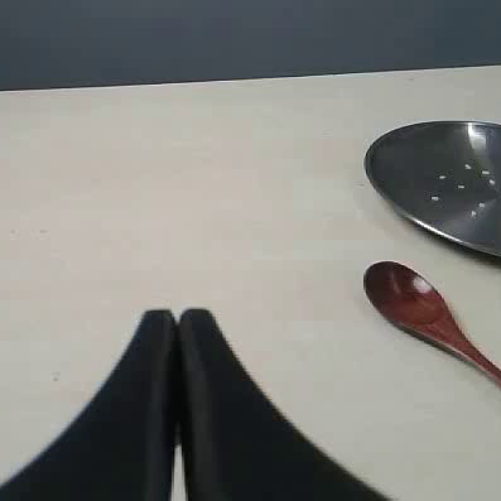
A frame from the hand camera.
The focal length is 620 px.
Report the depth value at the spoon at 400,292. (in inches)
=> About 15.1 inches.
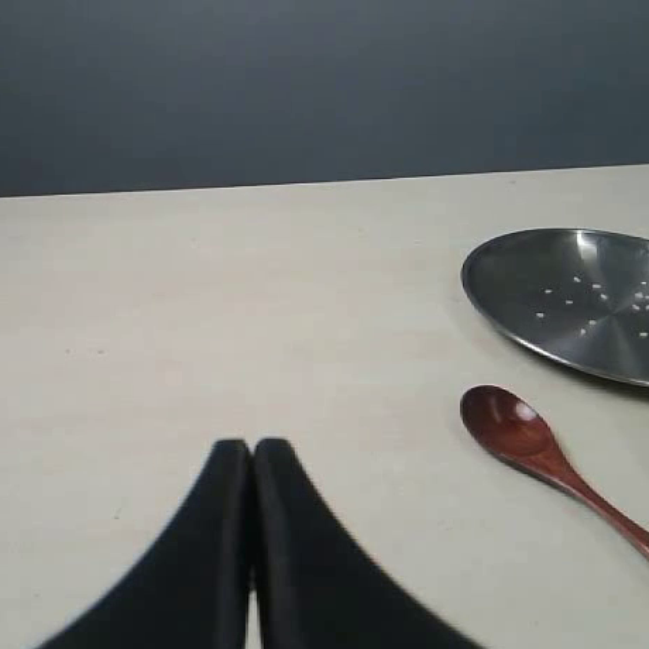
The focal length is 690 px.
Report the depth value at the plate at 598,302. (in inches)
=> About 19.2 inches.
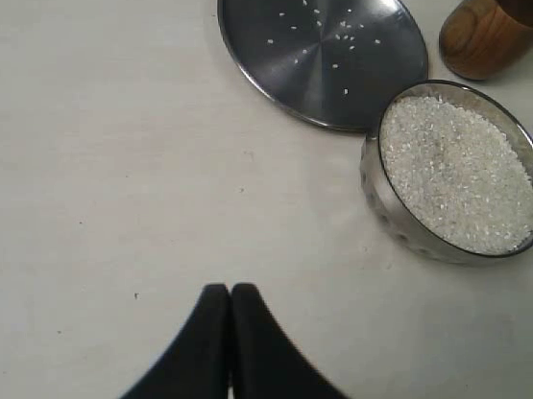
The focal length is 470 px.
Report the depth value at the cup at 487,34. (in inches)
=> About 16.1 inches.
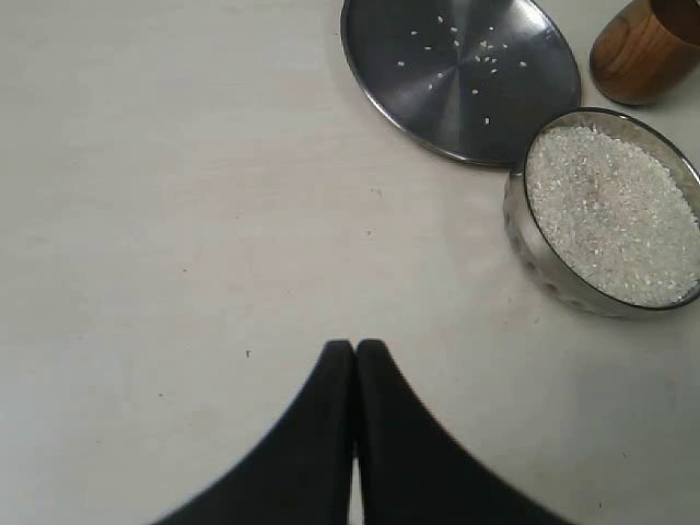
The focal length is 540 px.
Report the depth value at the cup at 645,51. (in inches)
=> About 16.1 inches.
